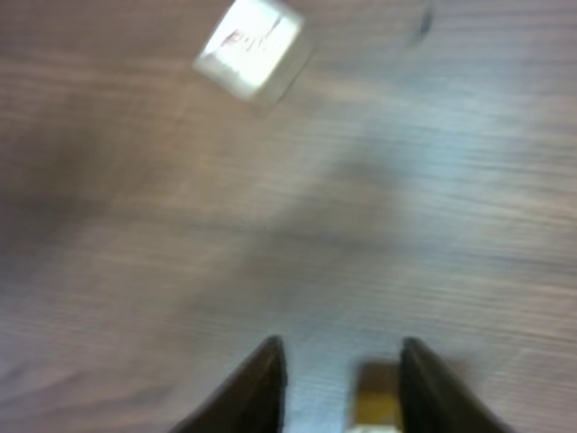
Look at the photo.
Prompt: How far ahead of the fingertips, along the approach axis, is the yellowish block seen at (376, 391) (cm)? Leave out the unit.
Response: 6.6

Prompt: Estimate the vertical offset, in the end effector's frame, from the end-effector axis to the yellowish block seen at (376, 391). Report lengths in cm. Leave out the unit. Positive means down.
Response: 8.7

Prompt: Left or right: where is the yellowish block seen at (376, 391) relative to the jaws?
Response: right

